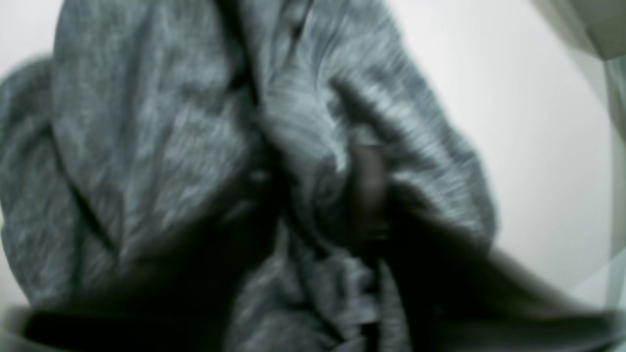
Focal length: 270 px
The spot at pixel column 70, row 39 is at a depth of 10.6cm.
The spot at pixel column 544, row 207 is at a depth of 27.7cm.
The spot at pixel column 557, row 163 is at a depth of 30.8cm.
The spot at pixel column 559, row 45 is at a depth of 38.4cm.
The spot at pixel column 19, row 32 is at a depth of 10.4cm.
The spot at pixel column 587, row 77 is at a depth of 41.5cm.
